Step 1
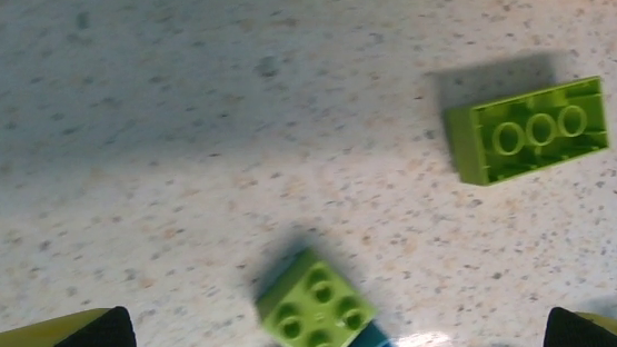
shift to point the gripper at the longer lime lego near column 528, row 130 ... Right 2.9 in, up 0.4 in
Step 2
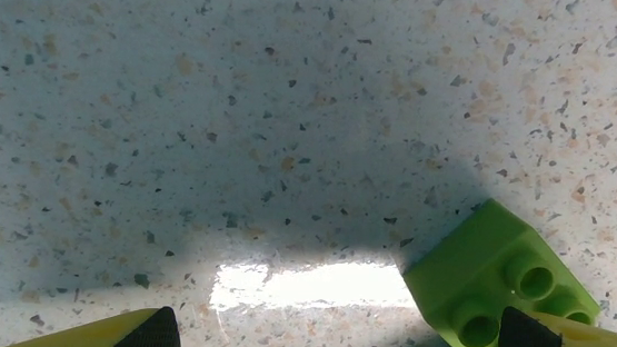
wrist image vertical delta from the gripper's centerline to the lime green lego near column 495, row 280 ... Up 0.3 in
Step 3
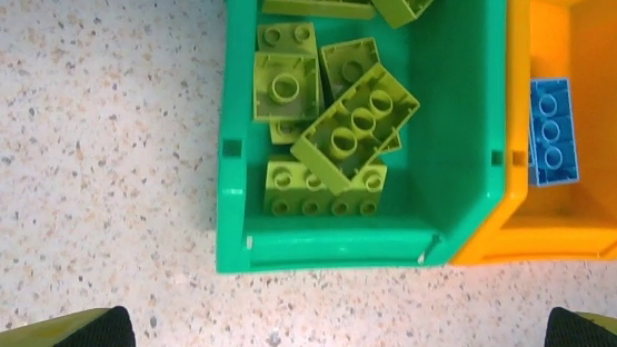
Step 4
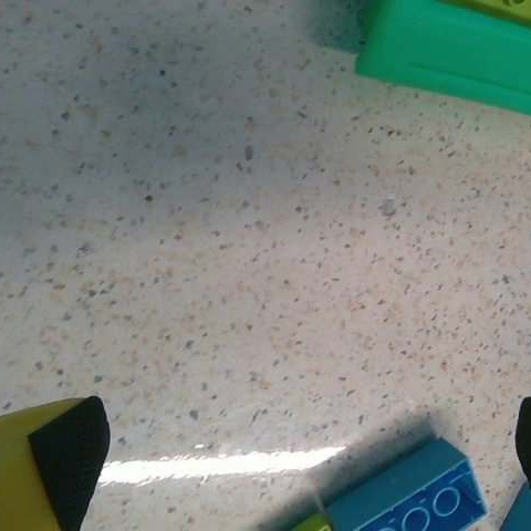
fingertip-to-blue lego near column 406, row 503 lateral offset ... Right 1.6 in
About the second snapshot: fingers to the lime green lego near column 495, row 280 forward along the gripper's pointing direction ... 0.3 in
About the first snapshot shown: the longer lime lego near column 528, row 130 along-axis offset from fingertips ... 3.7 in
